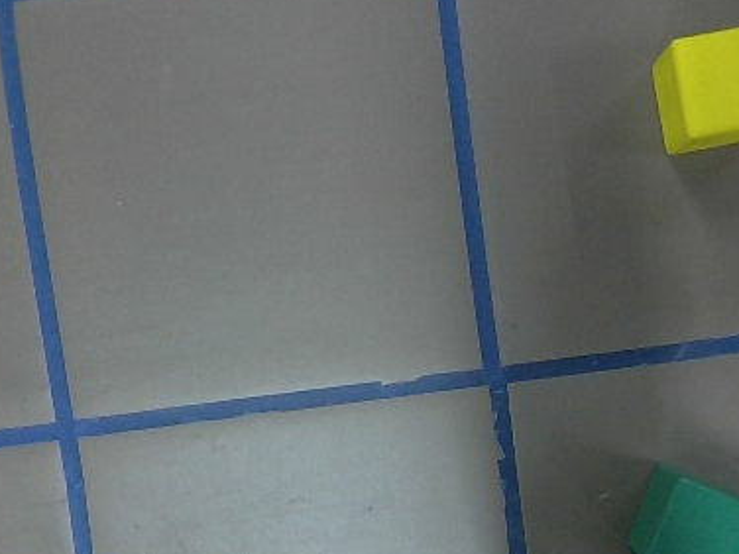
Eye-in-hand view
Prompt: how far the surface at (411, 419) from the surface at (285, 207)
(A) 212 millimeters
(B) 136 millimeters
Response: (B)

Prompt: how far away is the surface at (285, 207) from the camera in this shot
(A) 509 millimeters
(B) 861 millimeters
Response: (A)

Prompt: How much is the distance from the surface at (513, 311) to the surface at (468, 364)?
(A) 61 millimeters
(B) 39 millimeters
Response: (B)

